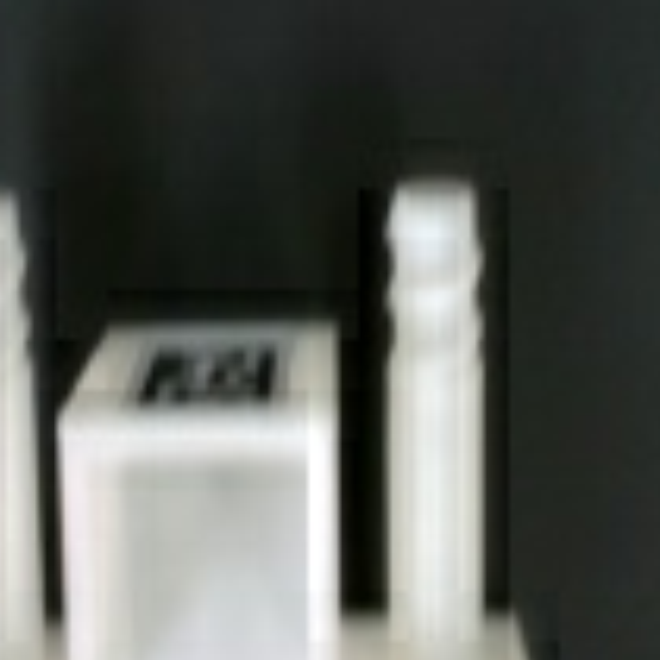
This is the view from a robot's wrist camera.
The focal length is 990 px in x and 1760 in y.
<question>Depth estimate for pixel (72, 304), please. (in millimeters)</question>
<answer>about 168 millimeters</answer>
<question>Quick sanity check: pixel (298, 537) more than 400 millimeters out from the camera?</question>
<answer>no</answer>
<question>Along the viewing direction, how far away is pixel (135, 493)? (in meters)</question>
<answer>about 0.169 meters</answer>
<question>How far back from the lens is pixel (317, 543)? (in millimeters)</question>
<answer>about 143 millimeters</answer>
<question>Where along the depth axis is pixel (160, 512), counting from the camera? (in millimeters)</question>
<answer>about 170 millimeters</answer>
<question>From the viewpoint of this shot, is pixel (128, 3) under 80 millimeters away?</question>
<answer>no</answer>
